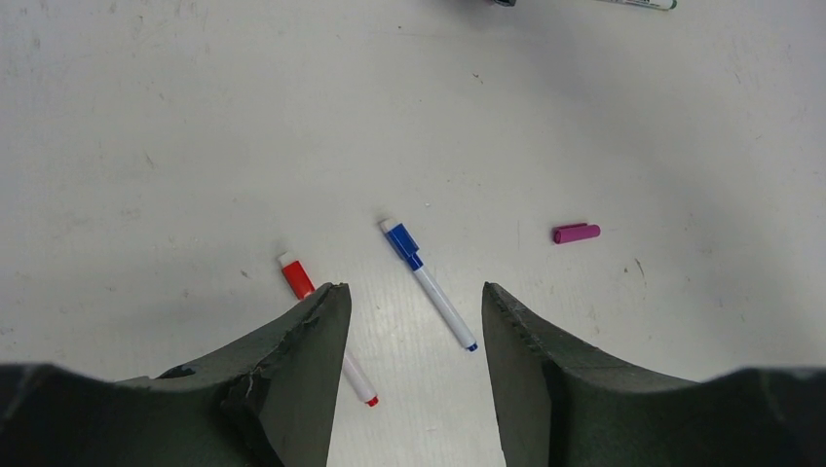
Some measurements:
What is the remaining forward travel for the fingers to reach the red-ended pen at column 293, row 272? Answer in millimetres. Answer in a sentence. Along the gripper's pointing direction, the red-ended pen at column 293, row 272 lies ahead of the fingertips by 70 mm.
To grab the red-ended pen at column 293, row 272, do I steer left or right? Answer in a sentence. To line up with the red-ended pen at column 293, row 272, the gripper must shift left.
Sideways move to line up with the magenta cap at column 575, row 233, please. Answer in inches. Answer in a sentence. Taken left-right from the claw, the magenta cap at column 575, row 233 is located 5.0 in right.
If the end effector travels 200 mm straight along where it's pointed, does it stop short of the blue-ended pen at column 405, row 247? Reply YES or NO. NO.
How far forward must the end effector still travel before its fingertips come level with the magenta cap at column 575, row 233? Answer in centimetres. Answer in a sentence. The approach-axis offset between the TCP and the magenta cap at column 575, row 233 is 14.0 cm.
